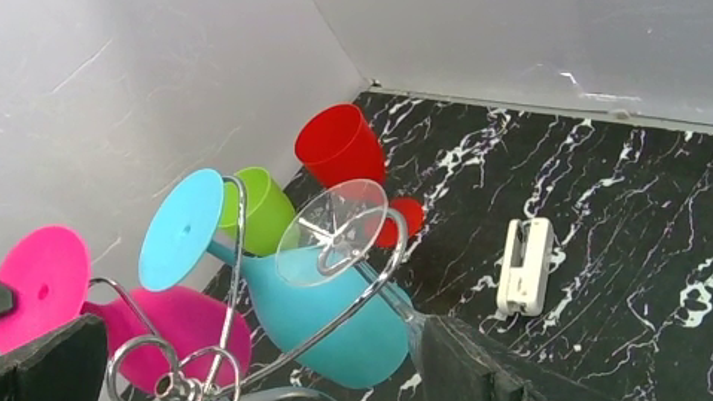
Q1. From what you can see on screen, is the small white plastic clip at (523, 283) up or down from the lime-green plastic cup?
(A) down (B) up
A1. A

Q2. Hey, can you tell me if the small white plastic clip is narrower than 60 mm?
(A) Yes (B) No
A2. A

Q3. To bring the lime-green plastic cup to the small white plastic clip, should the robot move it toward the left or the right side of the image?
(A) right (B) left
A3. A

